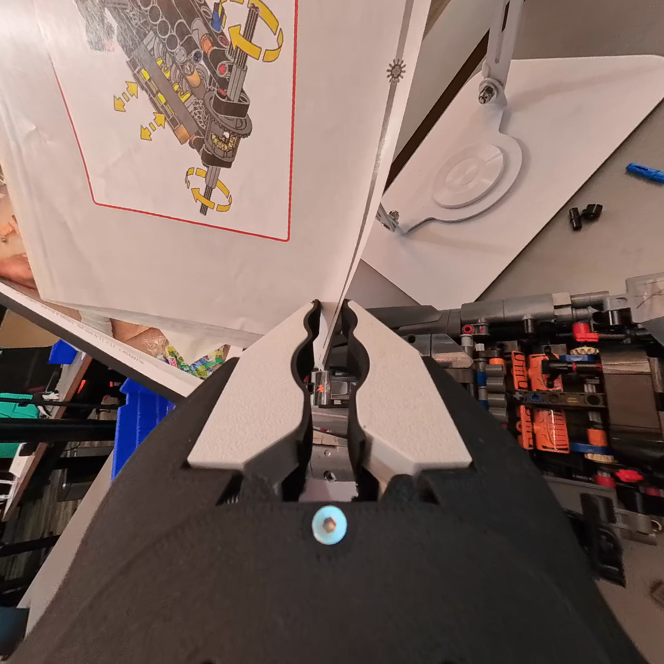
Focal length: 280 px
From the camera, how far is the part-built lego model at [546, 402] in cm? A rough figure will do.
Answer: Approx. 15 cm
Given the spot at pixel [73, 427] and the blue pin at [645, 172], return the one closer to the camera.
Answer: The blue pin at [645, 172]
What's the camera depth reading for the spot at pixel [379, 26] in cm? A rough figure will do.
Answer: Approx. 9 cm
The blue pin at [645, 172] is how far from the part-built lego model at [546, 402] in cm? A rough figure will do.
Answer: Approx. 16 cm
